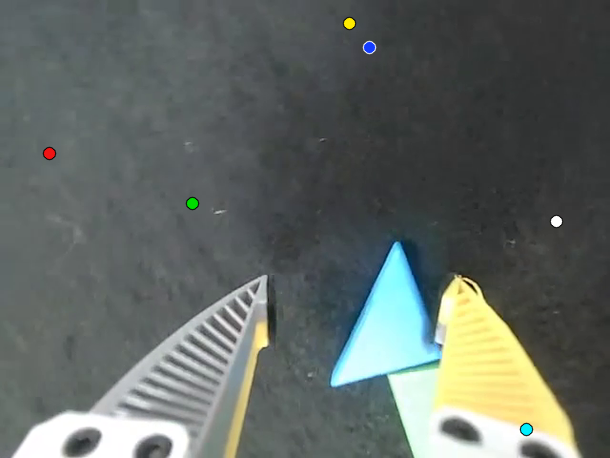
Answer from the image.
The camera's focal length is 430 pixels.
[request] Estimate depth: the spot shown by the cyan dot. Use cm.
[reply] I'd estimate 7.4 centimetres.
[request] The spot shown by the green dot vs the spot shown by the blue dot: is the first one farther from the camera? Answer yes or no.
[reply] yes
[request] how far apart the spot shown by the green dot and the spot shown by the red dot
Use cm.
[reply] The distance is about 5.0 centimetres.
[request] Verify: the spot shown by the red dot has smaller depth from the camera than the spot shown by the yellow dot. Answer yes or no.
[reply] no
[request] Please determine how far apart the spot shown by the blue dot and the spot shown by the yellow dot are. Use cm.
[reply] About 0.8 centimetres, straight-line.
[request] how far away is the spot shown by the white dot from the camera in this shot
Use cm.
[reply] Estimated at 10.9 centimetres.
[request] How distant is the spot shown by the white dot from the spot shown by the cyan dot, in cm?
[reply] Roughly 5.7 centimetres in a straight line.
